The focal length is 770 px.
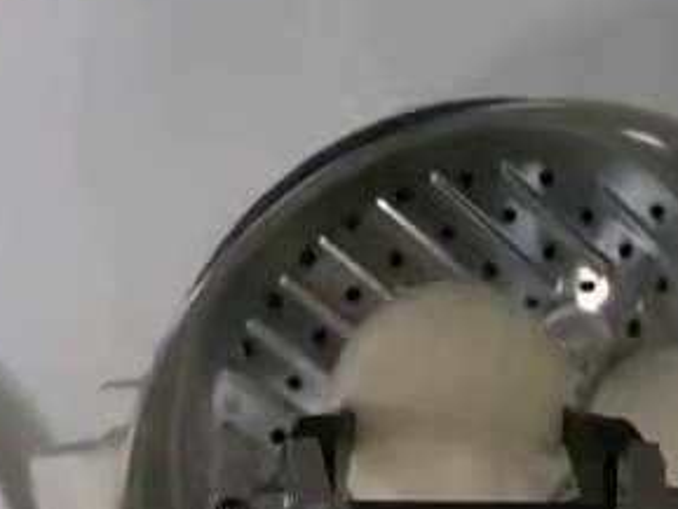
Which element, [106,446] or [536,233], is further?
[536,233]

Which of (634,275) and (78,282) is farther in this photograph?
(78,282)

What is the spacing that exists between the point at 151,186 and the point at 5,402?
155 mm

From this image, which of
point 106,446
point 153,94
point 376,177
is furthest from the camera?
point 153,94

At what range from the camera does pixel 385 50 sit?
0.457 m

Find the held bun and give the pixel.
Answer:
(451,388)

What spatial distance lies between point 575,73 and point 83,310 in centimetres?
33.0

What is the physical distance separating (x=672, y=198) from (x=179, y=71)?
0.282m

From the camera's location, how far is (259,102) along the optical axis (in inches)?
18.02

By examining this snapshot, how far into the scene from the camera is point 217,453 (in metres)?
0.335

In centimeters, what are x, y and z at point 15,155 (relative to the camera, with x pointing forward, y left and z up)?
(45.6, 18.1, 5.6)

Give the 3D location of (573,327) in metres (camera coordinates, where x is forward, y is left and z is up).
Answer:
(0.338, -0.106, -0.033)

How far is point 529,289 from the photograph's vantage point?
335 mm

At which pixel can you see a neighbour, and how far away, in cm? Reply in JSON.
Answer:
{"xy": [674, 406], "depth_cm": 30.7}

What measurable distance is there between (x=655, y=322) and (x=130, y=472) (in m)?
0.229

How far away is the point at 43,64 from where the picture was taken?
44.9cm

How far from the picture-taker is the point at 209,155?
1.510 feet

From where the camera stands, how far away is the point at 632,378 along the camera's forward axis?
1.053 feet

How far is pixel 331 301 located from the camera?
0.330m
